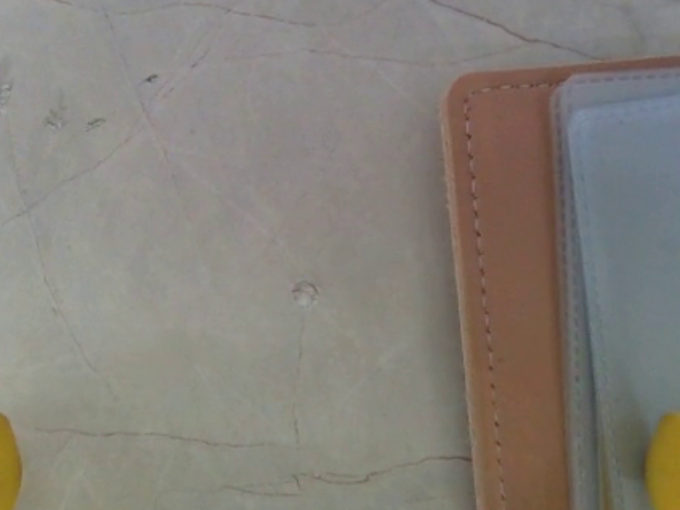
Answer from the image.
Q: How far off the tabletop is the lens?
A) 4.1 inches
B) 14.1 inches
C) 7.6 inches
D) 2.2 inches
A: A
